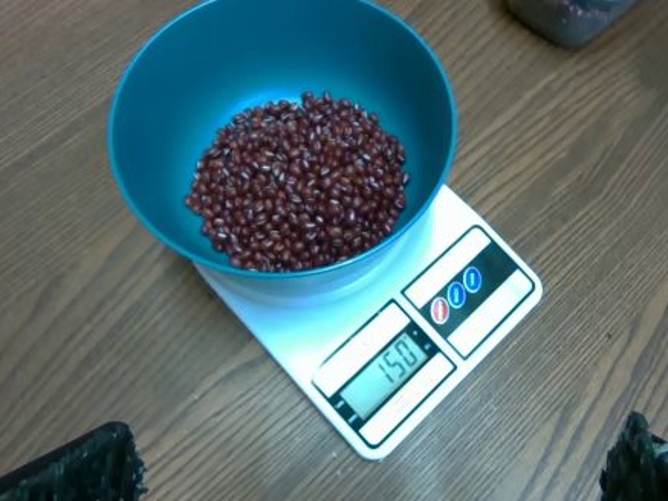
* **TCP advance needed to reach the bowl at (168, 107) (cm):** 21.2
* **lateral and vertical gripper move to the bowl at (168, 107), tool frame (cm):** left 11.7, then up 3.6
